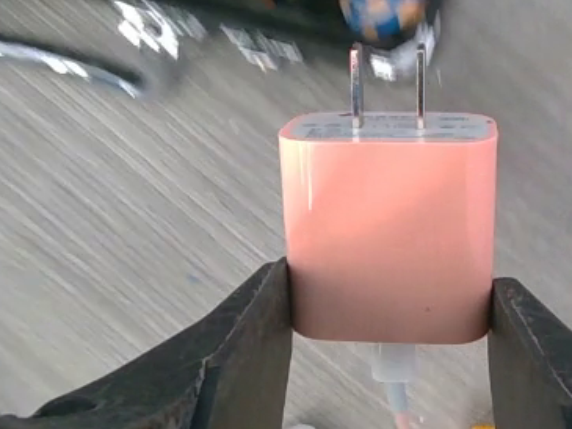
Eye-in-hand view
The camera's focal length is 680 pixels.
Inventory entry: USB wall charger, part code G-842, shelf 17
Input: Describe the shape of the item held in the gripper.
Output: It is a boxy block with rounded corners and two thin prongs sticking out of one end.
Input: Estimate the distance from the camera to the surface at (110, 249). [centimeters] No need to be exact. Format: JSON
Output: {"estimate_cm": 31}
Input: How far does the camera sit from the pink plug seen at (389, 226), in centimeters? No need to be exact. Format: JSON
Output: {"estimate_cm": 13}
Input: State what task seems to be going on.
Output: The gripper seems to be holding a charger, perhaps to move it or plug it in.
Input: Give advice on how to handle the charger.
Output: Grip it by the sides of its body and keep the metal prongs from being bent or knocked.
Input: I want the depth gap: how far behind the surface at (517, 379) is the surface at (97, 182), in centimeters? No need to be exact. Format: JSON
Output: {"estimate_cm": 21}
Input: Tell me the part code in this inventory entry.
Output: G-842
